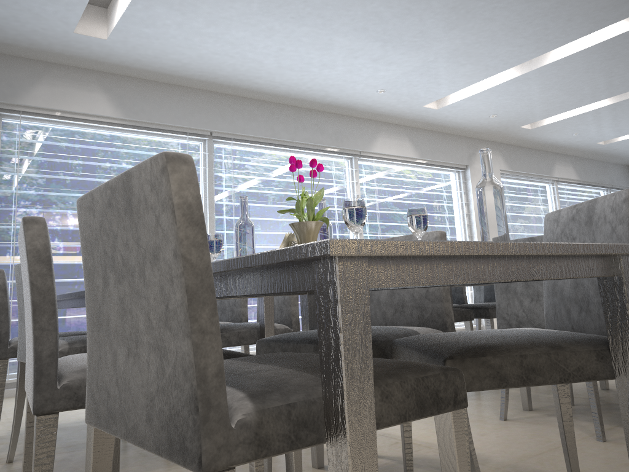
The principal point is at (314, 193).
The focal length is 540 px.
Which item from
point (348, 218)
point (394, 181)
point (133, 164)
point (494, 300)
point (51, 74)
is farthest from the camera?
point (394, 181)

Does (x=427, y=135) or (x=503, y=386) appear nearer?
(x=503, y=386)

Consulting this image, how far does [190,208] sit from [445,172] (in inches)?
258

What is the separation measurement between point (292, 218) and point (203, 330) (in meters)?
4.88

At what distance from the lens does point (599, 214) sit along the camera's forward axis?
1232 millimetres

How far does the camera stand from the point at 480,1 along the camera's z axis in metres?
3.75

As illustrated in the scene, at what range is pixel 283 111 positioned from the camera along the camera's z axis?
217 inches

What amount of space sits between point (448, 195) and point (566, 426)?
18.5ft

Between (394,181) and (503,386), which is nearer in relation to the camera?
(503,386)

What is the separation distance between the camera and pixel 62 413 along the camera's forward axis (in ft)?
9.96

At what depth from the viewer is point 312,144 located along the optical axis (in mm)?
5676

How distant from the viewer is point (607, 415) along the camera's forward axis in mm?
2320

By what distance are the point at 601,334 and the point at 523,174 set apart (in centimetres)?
693

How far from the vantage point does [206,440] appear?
0.61 m

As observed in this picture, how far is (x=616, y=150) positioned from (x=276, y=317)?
7557mm

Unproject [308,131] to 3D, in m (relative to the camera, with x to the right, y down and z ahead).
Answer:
(-0.07, -0.64, 5.63)

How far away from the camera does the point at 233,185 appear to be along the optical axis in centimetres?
521

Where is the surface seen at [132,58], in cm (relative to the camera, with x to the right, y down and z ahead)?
(-145, -107, 431)

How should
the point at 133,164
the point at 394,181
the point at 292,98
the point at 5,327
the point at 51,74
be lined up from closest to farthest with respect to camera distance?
the point at 5,327 < the point at 51,74 < the point at 133,164 < the point at 292,98 < the point at 394,181

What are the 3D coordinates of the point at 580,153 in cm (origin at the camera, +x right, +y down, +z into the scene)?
(412, -61, 840)

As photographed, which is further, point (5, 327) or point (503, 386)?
point (5, 327)

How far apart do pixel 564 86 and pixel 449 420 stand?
536cm

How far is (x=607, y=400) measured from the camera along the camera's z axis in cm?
262
